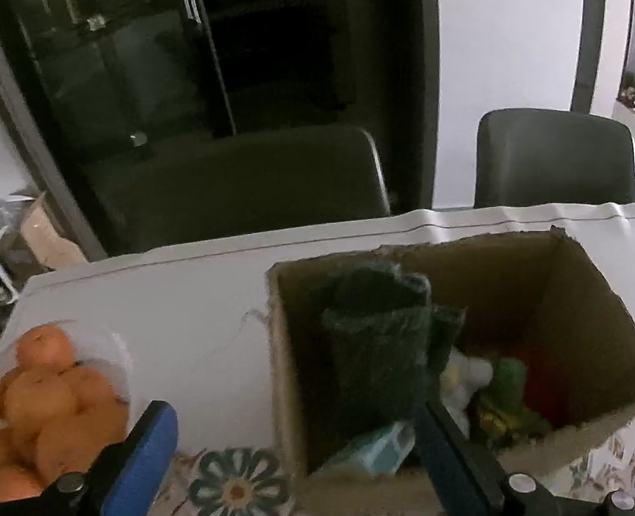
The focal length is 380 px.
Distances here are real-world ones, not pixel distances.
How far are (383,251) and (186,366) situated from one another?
25.6 centimetres

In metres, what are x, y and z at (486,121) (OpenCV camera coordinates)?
(0.261, -0.216, 0.529)

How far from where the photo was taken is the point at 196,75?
1.218 metres

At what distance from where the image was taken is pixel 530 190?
55.3cm

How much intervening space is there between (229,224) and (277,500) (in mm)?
373

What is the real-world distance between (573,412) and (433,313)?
0.166m

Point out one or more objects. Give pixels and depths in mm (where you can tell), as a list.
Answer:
- grey-green knitted glove [375, 356]: 244 mm
- open cardboard box [288, 382]

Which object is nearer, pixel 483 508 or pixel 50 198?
pixel 483 508

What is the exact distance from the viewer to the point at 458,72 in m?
1.169

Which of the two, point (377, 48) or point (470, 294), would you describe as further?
point (377, 48)

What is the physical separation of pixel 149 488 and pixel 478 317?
0.990 ft

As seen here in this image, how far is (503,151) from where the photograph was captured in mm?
536

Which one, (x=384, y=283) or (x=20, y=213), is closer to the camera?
(x=384, y=283)

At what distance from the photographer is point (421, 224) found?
509mm

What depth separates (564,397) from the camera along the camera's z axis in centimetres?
26.6

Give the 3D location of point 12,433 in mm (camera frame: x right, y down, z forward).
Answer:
(-262, 141, 225)

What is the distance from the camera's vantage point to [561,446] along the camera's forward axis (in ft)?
0.537

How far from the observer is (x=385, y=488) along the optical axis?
0.526 feet
